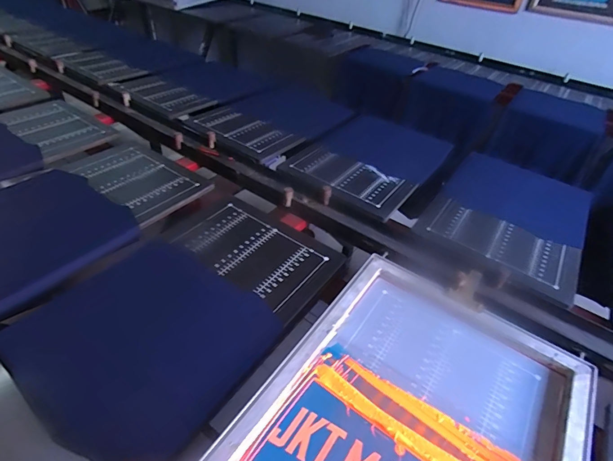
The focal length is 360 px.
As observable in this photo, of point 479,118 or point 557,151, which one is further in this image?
point 479,118

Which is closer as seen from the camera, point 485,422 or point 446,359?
point 485,422

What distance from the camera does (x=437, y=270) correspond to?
0.811m

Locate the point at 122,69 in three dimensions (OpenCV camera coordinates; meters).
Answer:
(-0.847, -0.740, 1.637)

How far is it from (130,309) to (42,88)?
1248mm

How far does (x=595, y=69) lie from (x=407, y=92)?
0.933 meters

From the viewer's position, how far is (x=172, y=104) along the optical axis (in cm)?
139.1

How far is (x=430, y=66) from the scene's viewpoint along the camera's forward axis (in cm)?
196.0

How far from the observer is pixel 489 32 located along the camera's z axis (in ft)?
6.579

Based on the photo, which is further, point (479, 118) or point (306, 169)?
point (479, 118)

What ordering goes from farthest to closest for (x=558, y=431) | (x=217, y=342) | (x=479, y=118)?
(x=479, y=118), (x=217, y=342), (x=558, y=431)

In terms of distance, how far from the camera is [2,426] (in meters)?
1.247

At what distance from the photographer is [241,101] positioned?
57.53 inches

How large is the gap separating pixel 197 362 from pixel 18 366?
31.0 cm

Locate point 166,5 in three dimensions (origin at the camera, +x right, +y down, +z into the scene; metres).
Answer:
(-0.943, -1.510, 2.386)

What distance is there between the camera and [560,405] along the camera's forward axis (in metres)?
0.611

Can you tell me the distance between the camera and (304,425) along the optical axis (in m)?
0.568

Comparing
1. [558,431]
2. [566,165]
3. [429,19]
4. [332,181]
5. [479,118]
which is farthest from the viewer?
[429,19]

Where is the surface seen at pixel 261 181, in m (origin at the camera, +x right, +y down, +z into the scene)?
(-0.133, -0.145, 1.057)

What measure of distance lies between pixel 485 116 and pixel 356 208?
1215mm

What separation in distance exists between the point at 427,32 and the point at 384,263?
1.943 metres

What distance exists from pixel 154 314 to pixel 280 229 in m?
0.354

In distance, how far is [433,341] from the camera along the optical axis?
0.697 metres
